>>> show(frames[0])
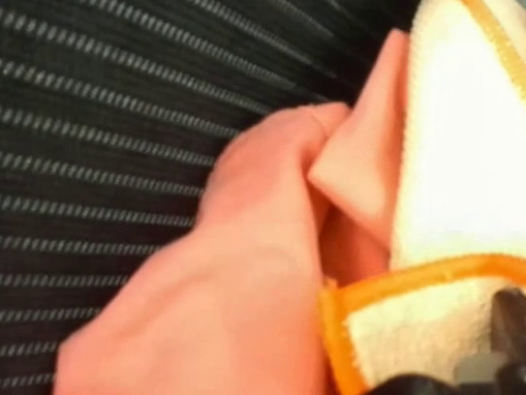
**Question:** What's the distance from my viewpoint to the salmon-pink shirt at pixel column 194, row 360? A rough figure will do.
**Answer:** 19 cm.

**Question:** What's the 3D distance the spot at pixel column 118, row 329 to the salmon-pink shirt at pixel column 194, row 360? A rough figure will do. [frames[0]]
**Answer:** 2 cm.

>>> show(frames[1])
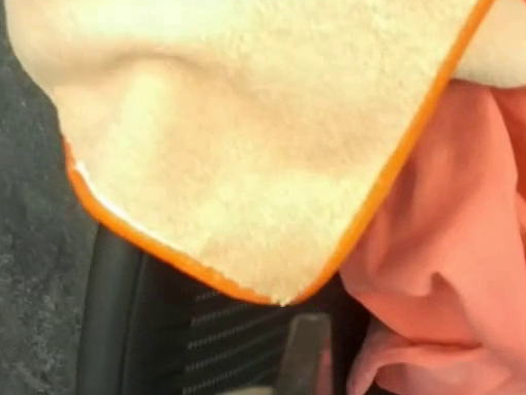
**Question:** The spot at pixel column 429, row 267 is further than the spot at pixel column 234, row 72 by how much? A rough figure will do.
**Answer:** 6 cm.

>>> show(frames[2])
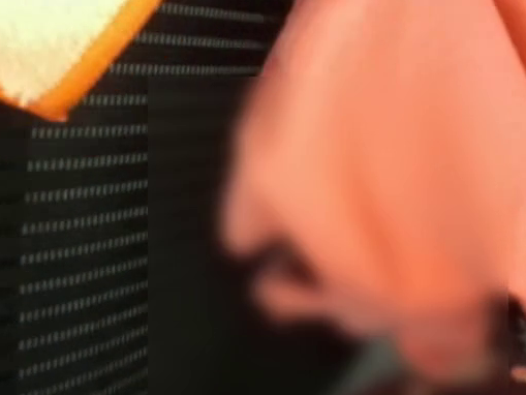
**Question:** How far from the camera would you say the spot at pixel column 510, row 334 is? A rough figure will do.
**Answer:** 14 cm.

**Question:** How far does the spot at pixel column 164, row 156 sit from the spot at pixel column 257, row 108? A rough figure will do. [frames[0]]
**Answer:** 3 cm.

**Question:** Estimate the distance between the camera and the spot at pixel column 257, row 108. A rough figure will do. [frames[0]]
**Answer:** 23 cm.

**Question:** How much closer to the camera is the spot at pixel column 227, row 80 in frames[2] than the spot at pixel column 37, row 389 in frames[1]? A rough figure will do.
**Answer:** 114 cm.

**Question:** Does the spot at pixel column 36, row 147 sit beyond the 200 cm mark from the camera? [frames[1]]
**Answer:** No.

